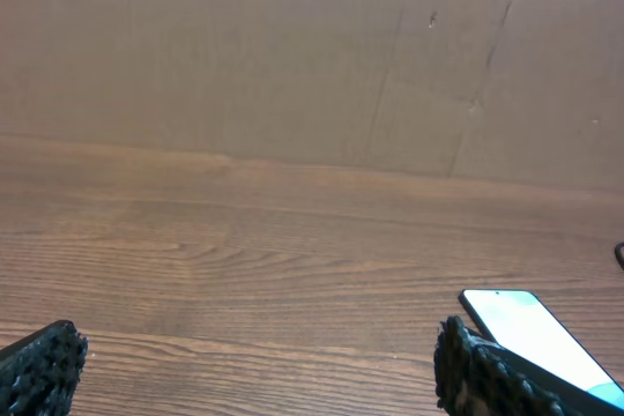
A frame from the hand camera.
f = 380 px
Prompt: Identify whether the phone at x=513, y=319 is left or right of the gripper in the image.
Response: right

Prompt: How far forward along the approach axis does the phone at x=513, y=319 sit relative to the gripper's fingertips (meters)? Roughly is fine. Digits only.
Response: 0.19

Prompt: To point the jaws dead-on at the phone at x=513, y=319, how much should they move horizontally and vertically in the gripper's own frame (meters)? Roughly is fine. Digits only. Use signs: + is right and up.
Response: 0.23, -0.17

